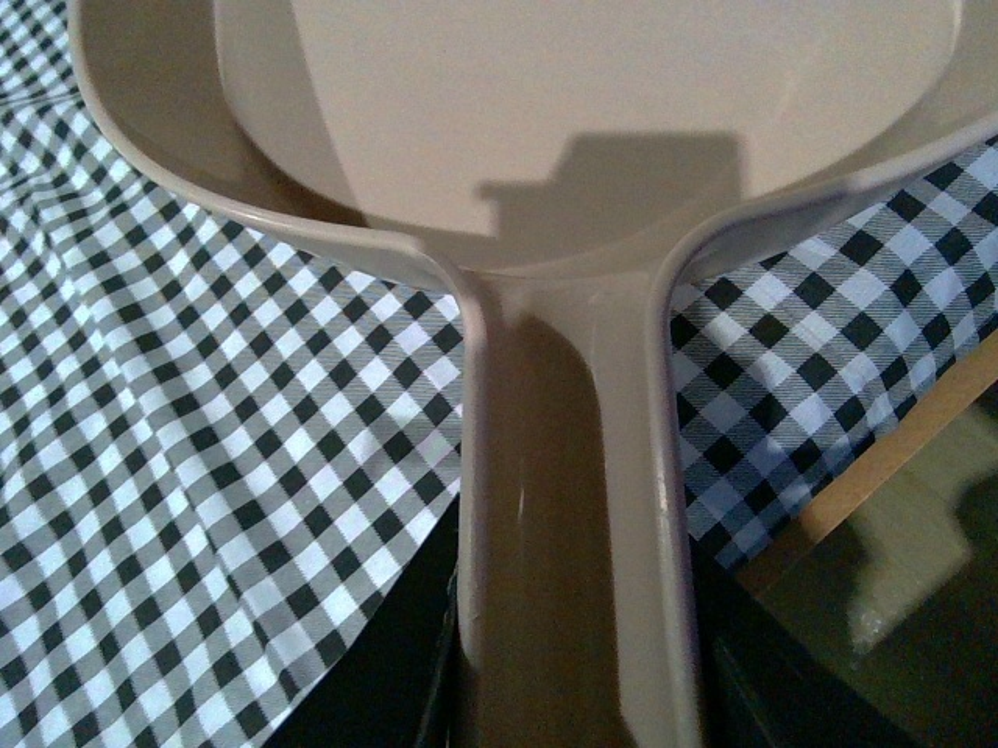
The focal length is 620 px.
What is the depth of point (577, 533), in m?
0.088
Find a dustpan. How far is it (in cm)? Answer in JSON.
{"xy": [552, 164], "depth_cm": 16.4}
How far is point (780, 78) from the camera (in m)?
0.159
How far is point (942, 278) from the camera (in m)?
0.210
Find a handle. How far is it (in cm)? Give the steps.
Pixel: (601, 631)
Edge pixels: (461, 512), (683, 509)
Size in the image = √((683 - 461)² + (512 - 509)²) = 222 px
True size ≈ 2.7 cm
Depth = focal length · true size / size in the image = 620 · 2.7 / 222 = 7.5 cm
